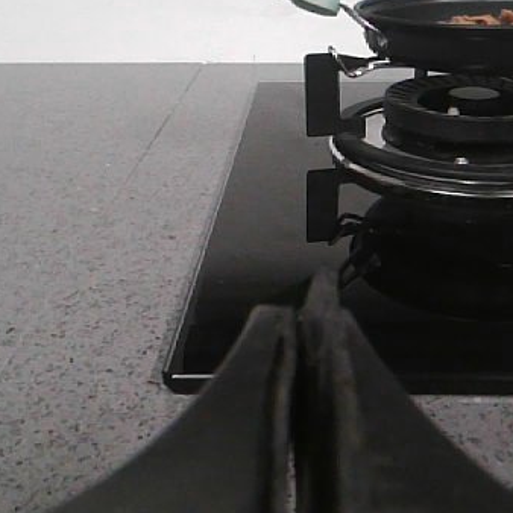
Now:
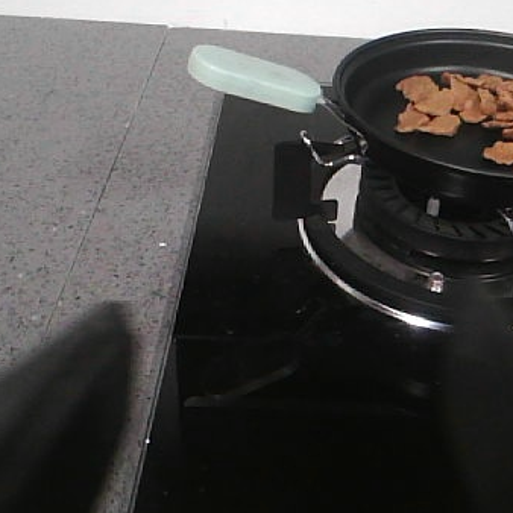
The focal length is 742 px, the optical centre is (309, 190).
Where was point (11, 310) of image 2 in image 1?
[72, 206]
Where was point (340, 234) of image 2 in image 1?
[369, 143]
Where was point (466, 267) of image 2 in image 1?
[487, 154]
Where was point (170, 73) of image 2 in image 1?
[206, 86]
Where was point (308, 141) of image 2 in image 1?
[335, 54]
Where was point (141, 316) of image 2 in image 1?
[191, 205]
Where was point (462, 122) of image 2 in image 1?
hidden
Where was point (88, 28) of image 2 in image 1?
[131, 67]
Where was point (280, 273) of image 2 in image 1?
[316, 176]
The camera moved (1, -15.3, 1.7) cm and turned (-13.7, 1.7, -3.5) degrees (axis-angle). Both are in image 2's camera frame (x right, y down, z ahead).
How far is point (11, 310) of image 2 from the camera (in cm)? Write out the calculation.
Same point in image 1: (72, 206)
Lens distortion: small
Corrected for the turn = (72, 206) rotated by (13.7, -1.7, 3.5) degrees = (46, 9)
Parallax in y = 9 - 310 = -301 px
Pixels from centre = 9 - 190 = -181 px
Depth = (focal length · move down - pixels from centre · move ahead) / parallax = (742 · (-15.3) - (-181) · 1.7) / (-301) = (-11352.6 - (-307.7)) / (-301) = -11044.9 / (-301) = 36.7 cm
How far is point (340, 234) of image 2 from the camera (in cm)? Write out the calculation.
Same point in image 1: (369, 143)
Lens distortion: small
Corrected for the turn = (369, 143) rotated by (13.7, -1.7, 3.5) degrees = (357, -38)
Parallax in y = -38 - 234 = -272 px
Pixels from centre = -38 - 190 = -228 px
Depth = (focal length · move down - pixels from centre · move ahead) / parallax = (742 · (-15.3) - (-228) · 1.7) / (-272) = (-11352.6 - (-387.6)) / (-272) = -10965 / (-272) = 40.3 cm
